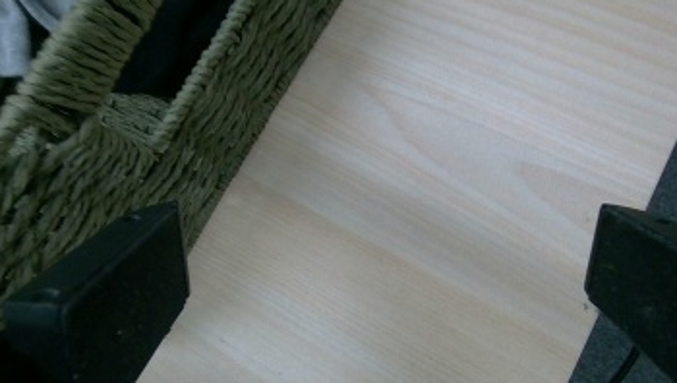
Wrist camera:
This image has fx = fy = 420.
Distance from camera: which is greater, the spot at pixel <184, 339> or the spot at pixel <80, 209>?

the spot at pixel <184, 339>

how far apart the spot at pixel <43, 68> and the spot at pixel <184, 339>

14.6 cm

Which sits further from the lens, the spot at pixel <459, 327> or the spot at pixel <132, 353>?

the spot at pixel <459, 327>

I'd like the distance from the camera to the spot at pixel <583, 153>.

19.4 cm

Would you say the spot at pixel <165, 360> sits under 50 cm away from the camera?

yes

